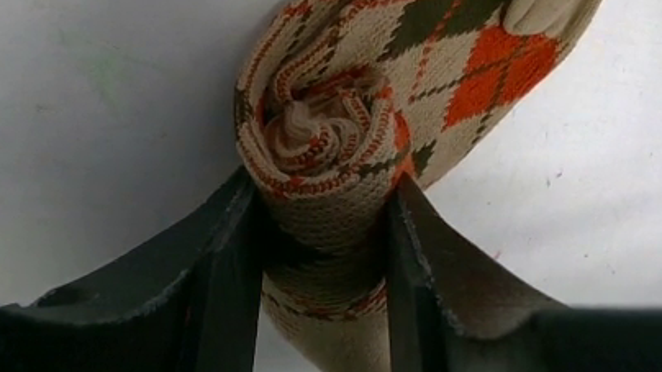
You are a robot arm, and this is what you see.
**Question:** Is the tan argyle sock at (438, 18) left or right of the robot hand? Reply in plain English.
**Answer:** The tan argyle sock at (438, 18)? right.

**Question:** How far ahead of the fingertips is the tan argyle sock at (438, 18), measured along the gripper's pointing direction in centimeters? Reply in plain English.
**Answer:** About 3.5 cm along the axis.

